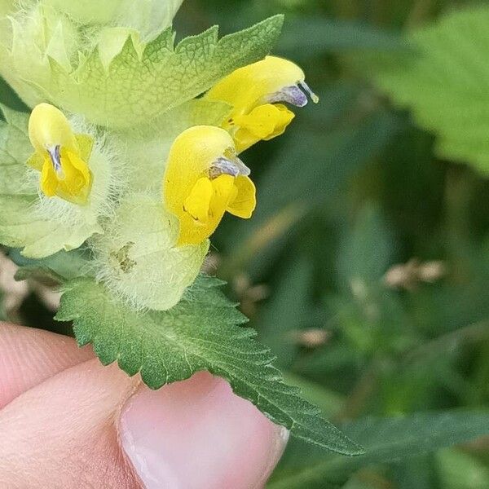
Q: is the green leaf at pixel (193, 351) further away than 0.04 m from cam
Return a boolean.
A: True
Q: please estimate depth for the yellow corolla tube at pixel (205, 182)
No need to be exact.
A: 0.10 m.
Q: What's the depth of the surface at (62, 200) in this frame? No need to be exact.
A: 0.11 m.
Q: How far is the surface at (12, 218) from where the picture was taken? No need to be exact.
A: 0.11 m.
